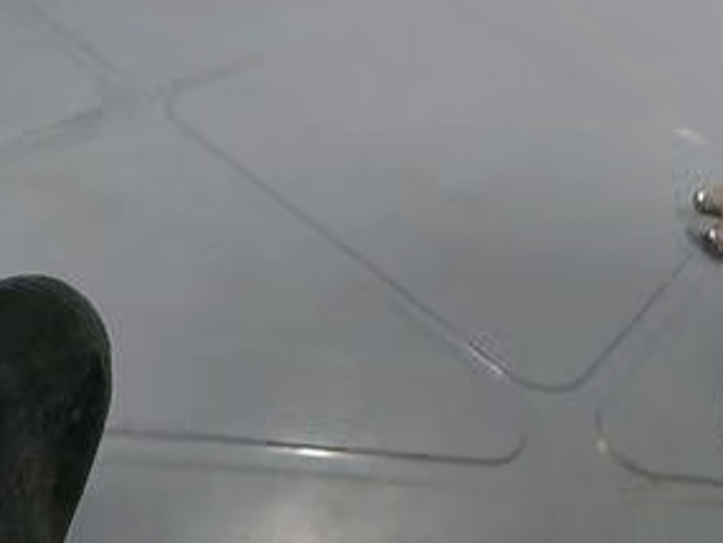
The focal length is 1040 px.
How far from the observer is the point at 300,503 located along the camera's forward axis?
138mm

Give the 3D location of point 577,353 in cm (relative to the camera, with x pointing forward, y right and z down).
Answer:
(17.6, 3.7, 1.4)

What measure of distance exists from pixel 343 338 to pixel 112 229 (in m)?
0.046

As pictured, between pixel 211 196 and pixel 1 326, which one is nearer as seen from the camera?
pixel 1 326

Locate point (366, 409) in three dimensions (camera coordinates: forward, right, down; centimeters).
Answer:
(15.5, 0.1, 2.1)

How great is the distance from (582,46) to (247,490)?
0.197 meters

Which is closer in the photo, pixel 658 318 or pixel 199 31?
pixel 658 318

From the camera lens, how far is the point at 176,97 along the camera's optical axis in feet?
0.731

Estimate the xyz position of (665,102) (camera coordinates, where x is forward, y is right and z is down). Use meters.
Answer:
(0.270, 0.080, -0.044)

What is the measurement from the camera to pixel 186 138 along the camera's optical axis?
209mm

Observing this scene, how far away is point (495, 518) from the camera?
142 millimetres

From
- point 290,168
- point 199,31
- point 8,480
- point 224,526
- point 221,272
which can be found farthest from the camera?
point 199,31

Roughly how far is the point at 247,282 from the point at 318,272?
0.53 inches

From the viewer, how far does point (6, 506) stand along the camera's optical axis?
7.5 centimetres

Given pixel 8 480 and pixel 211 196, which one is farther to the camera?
pixel 211 196

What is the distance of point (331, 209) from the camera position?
0.650 ft

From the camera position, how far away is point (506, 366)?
170mm

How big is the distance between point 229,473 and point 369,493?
0.063 ft

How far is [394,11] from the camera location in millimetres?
289

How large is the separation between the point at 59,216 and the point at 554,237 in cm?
9.5

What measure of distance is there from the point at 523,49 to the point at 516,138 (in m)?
0.056

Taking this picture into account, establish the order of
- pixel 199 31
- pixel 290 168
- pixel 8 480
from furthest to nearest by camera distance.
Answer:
pixel 199 31 → pixel 290 168 → pixel 8 480

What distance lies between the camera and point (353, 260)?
0.611 ft
